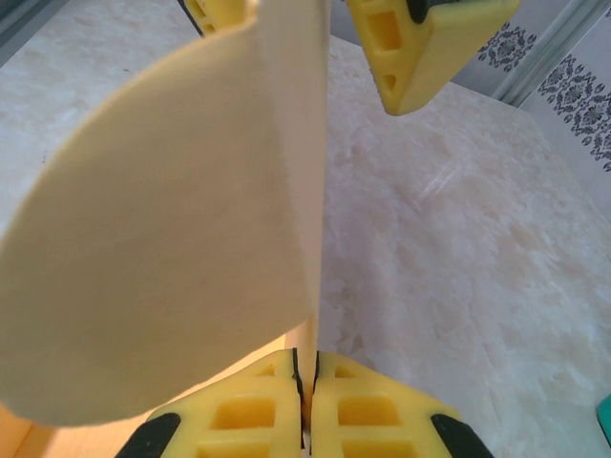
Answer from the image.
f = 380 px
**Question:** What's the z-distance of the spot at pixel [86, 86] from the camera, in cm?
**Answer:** Depth: 30.4cm.

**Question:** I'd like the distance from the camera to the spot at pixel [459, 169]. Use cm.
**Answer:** About 45.2cm.

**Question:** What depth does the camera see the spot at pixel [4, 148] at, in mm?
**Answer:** About 240mm from the camera.

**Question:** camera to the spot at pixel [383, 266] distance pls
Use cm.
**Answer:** It's roughly 30.1cm from the lens.

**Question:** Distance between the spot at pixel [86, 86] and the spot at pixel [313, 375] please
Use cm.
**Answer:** About 32.7cm, straight-line.

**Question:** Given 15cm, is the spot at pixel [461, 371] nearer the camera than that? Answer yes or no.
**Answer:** no

